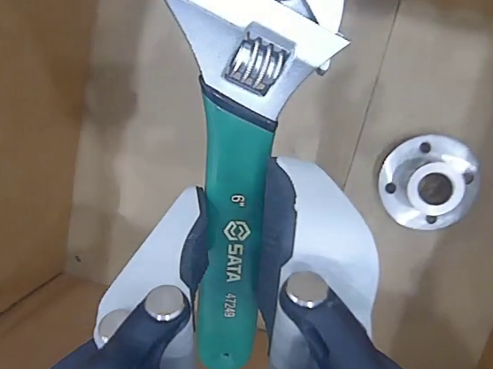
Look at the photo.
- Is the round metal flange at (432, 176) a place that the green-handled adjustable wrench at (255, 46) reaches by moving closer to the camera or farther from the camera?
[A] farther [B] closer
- [A] farther
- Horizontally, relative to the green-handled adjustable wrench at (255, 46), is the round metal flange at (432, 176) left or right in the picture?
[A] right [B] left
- [A] right
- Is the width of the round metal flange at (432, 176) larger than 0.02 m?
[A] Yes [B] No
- [A] Yes
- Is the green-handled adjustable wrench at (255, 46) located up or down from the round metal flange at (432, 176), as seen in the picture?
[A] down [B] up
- [B] up
